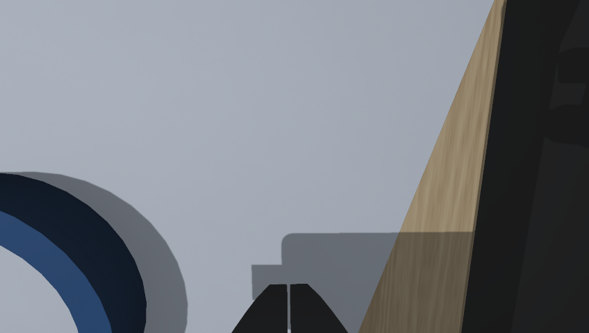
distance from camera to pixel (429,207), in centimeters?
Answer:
approx. 12.6 cm
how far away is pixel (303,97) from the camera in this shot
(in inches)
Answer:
approx. 4.6 in
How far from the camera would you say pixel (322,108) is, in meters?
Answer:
approx. 0.119 m
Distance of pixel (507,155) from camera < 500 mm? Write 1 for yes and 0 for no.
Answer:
0
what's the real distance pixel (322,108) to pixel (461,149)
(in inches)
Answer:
approx. 1.9 in
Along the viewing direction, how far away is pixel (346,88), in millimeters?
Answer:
approx. 117 mm
